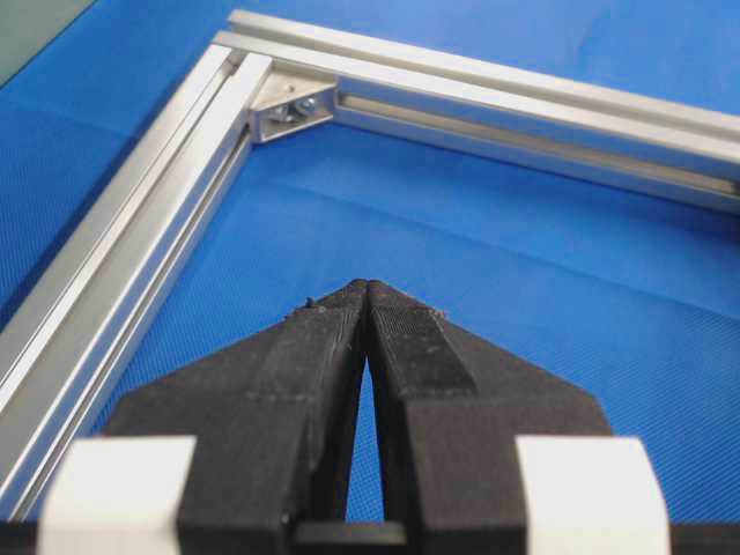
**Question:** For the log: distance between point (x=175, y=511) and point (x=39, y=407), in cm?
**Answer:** 17.7 cm

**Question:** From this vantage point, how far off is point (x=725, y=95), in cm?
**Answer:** 37.2 cm

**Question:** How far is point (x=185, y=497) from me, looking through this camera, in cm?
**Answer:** 6.5 cm

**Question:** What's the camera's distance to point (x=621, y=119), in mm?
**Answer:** 313 mm

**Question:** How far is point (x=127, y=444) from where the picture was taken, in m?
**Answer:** 0.071 m

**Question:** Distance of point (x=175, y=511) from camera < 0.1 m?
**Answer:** yes

